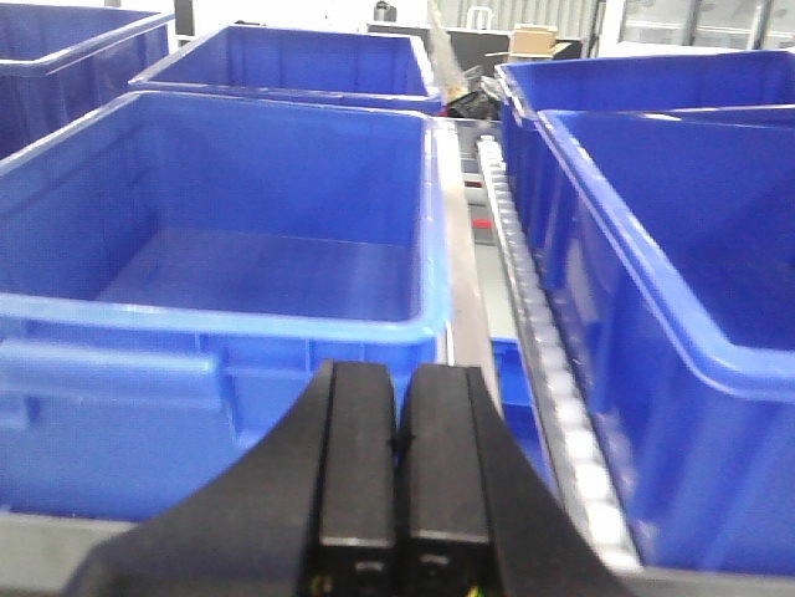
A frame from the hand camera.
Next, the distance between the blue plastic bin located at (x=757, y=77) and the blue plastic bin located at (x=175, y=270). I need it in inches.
37.8 in.
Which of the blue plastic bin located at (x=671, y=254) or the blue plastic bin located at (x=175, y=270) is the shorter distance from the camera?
The blue plastic bin located at (x=175, y=270).
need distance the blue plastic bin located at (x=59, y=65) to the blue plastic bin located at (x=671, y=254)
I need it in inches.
31.0 in.
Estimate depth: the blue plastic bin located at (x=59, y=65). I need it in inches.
30.3 in.
